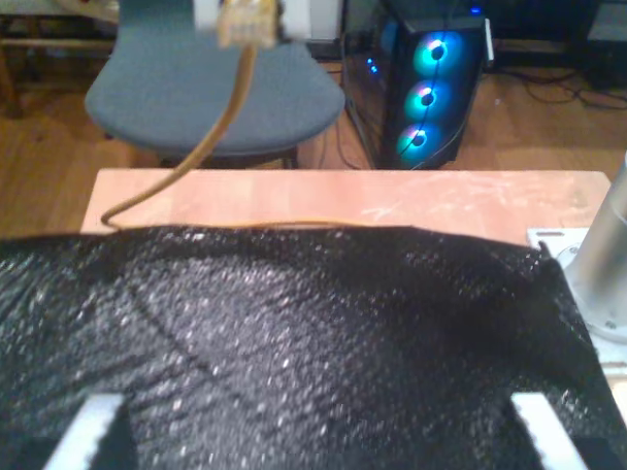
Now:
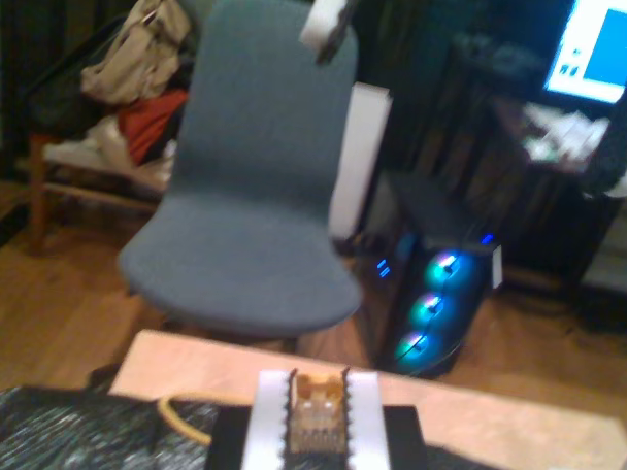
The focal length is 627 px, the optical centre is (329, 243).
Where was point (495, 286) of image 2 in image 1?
[490, 61]
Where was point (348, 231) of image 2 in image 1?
[333, 32]
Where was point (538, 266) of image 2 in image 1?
[540, 30]
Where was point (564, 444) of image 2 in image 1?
[546, 203]
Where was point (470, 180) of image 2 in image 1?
out of view
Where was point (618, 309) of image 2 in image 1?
out of view
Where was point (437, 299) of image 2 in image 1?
[431, 87]
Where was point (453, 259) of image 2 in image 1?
[440, 41]
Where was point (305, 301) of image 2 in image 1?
[286, 113]
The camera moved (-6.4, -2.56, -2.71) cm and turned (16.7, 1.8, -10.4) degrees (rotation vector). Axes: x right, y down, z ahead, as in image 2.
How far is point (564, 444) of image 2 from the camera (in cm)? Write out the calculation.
Match in image 1: (546, 203)
Lens distortion: small
Without the rotation = (546, 203) rotated by (-16.7, -1.8, 10.4) degrees = (518, 426)
Disparity in x = 518 - 564 = -46 px
Pixels from centre = 518 - 329 = 189 px
Depth = (focal length * move right - pixels from centre * move ahead) / disparity = (627 * (-6.4) - 189 * (-2.71)) / (-46) = (-4012.8 - (-512.19)) / (-46) = -3500.61 / (-46) = 76.1 cm
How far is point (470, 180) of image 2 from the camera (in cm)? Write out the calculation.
Match in image 1: out of view, so can't triangulate
Depth by eye ≈ 232.8 cm
